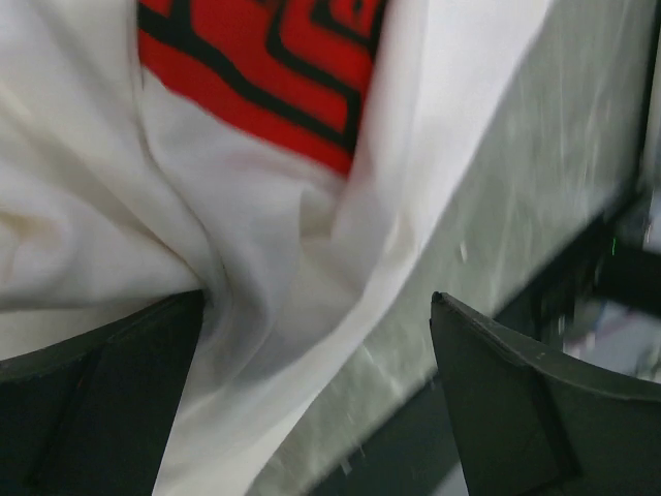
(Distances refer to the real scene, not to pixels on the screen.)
[request] How far does the point at [341, 128] sit from the point at [508, 269]? A rough figure will do.
[reply] 193 mm
[request] is the point at [516, 315] further away than 500 mm from cam
Return a boolean.
[reply] false
[request] Give the depth of the point at [508, 269] relative to the camera. A rough figure will do.
[reply] 296 mm
